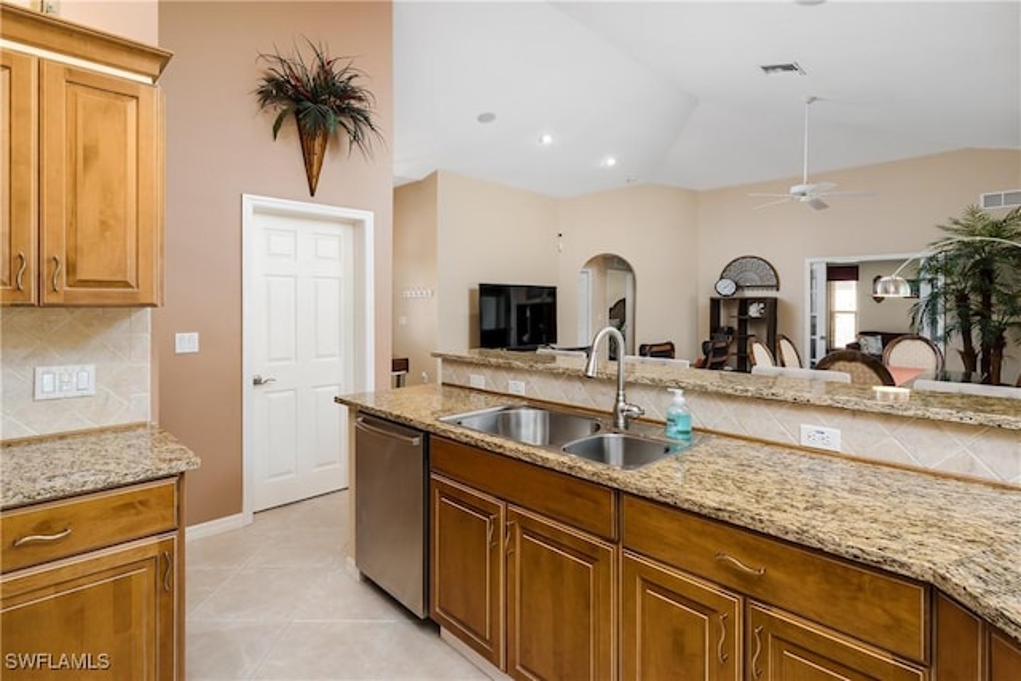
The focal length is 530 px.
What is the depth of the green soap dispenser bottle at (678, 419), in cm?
192.9
